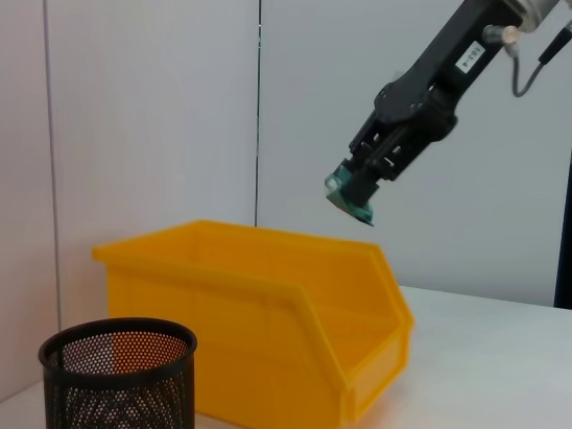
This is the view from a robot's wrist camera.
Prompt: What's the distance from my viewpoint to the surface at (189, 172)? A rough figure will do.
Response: 73cm

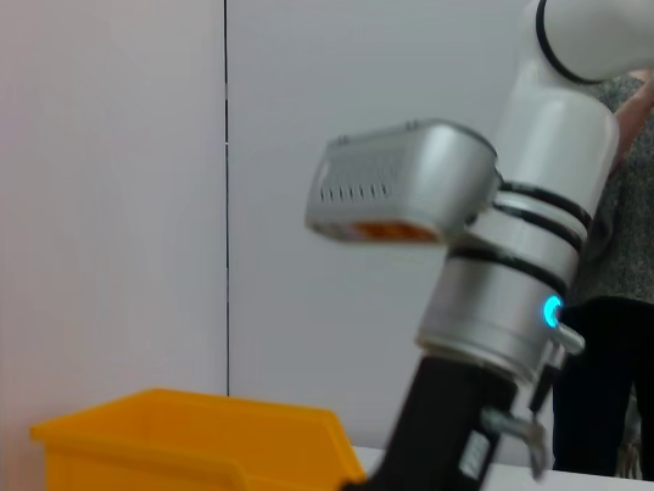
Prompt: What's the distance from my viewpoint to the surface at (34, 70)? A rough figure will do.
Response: 63cm

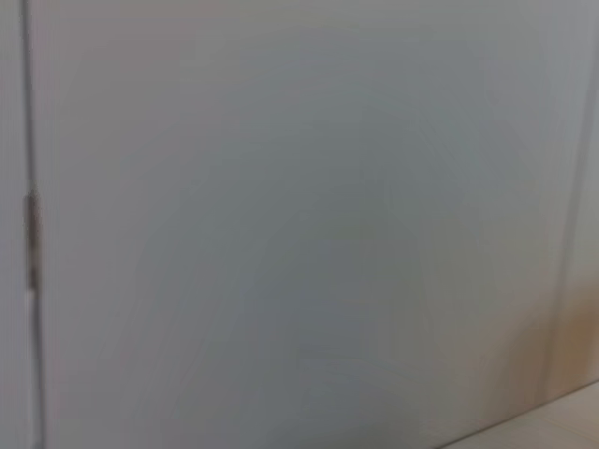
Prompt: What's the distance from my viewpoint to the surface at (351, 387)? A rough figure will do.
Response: 37cm

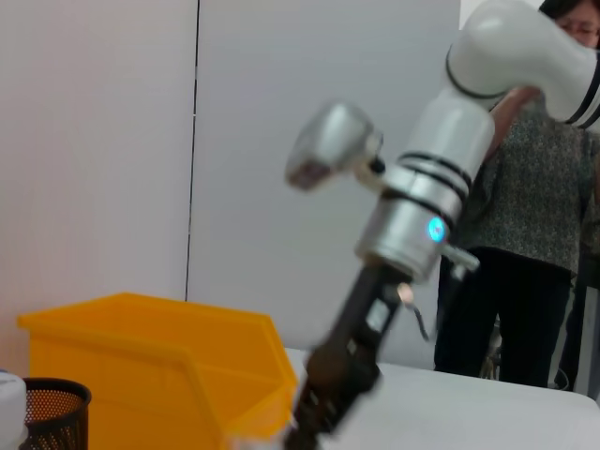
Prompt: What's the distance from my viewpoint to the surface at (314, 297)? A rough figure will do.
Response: 89cm

